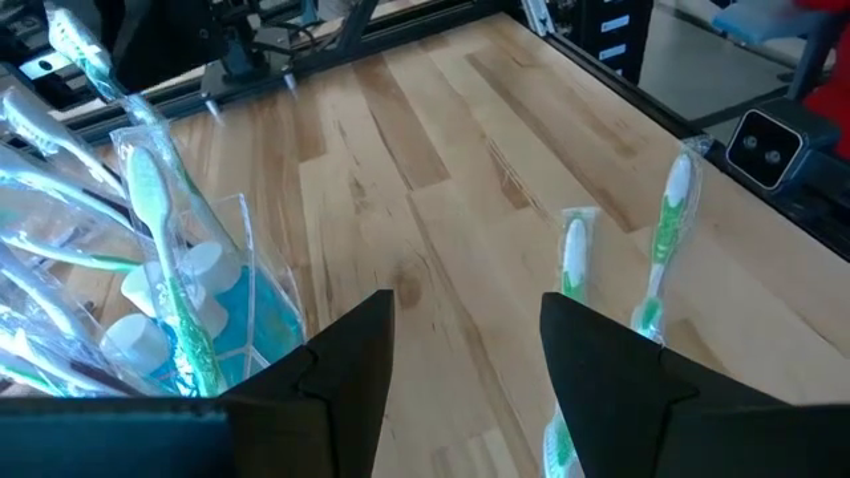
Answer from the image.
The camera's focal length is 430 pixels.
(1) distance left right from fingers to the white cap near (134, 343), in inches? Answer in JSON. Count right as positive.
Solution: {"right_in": -6}
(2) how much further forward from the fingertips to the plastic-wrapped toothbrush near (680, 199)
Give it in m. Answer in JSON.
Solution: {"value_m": 0.19}
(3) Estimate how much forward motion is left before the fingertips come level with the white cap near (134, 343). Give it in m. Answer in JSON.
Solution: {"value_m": 0.07}
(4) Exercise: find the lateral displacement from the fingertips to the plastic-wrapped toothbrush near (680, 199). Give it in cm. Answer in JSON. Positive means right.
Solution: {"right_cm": 16}
